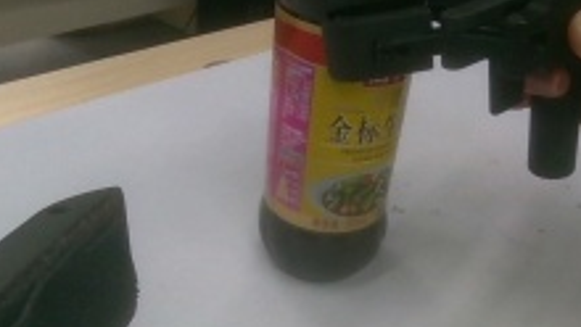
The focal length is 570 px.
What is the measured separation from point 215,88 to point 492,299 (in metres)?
0.271

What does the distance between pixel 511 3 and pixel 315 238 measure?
0.131m

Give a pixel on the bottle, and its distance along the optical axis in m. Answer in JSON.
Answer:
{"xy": [334, 122], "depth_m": 0.233}

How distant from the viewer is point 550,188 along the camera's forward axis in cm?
37.7

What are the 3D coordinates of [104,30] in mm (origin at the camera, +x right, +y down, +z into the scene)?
(-723, -521, 2299)

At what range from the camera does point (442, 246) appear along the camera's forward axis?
0.316 meters

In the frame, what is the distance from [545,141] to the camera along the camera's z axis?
0.879ft

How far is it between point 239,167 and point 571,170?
0.194 metres

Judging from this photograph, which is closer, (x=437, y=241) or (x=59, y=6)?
(x=437, y=241)

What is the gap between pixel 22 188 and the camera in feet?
1.082

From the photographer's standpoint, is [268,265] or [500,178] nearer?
[268,265]

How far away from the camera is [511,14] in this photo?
0.658 ft

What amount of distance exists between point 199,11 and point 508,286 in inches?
64.25

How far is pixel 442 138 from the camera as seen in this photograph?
42.3 centimetres

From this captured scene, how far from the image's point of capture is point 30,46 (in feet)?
6.926

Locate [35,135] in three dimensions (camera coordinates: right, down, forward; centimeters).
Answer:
(-16.2, -1.7, 37.6)

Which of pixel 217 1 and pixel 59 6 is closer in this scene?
pixel 59 6

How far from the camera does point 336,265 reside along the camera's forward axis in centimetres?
27.2
